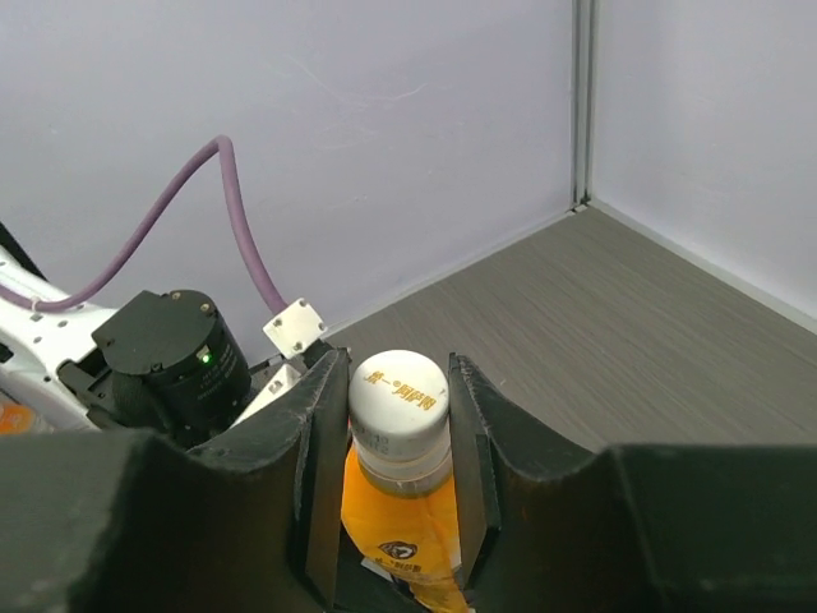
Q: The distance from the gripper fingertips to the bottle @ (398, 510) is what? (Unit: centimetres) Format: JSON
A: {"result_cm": 5}
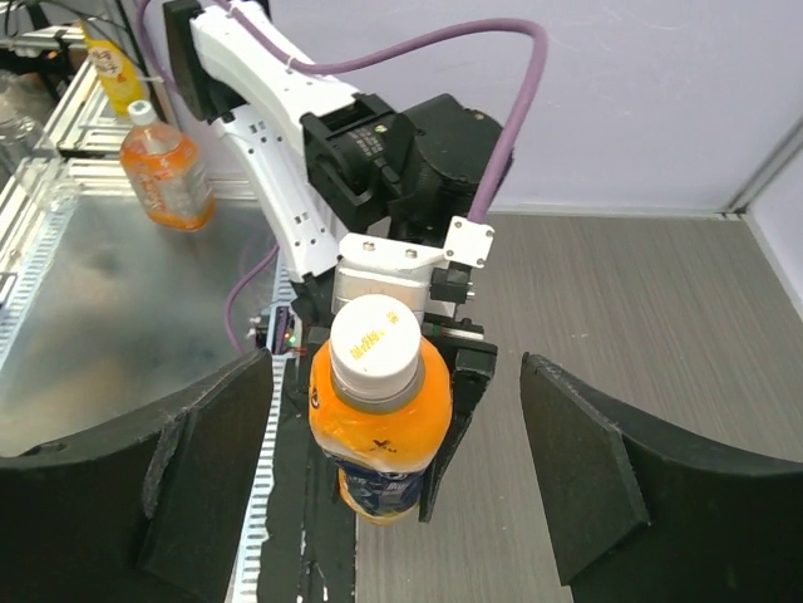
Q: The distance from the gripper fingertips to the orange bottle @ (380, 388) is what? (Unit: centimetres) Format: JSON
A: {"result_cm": 2}
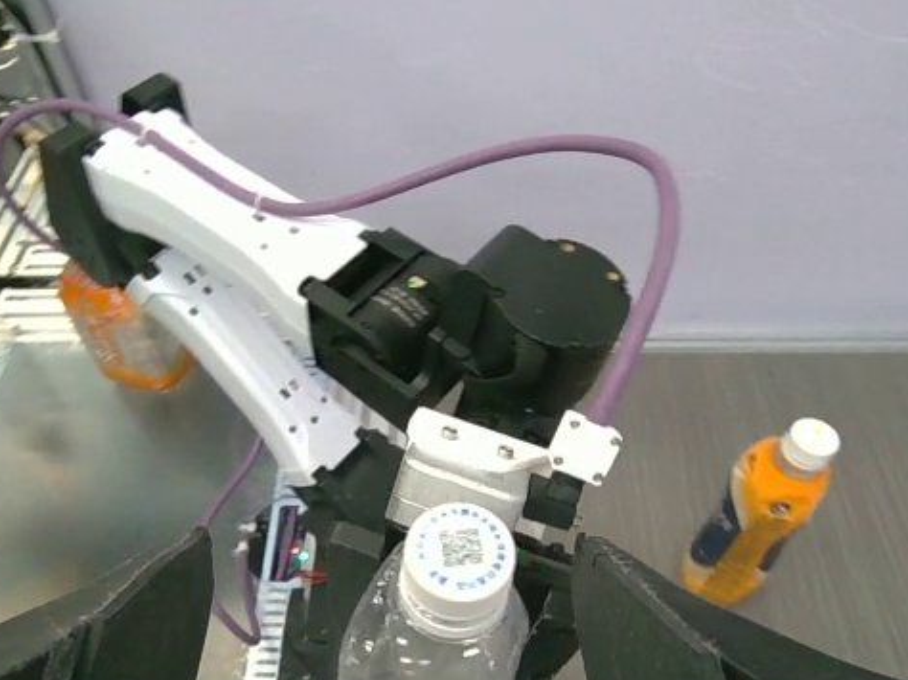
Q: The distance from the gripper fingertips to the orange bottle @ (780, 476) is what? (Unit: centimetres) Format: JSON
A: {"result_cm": 43}
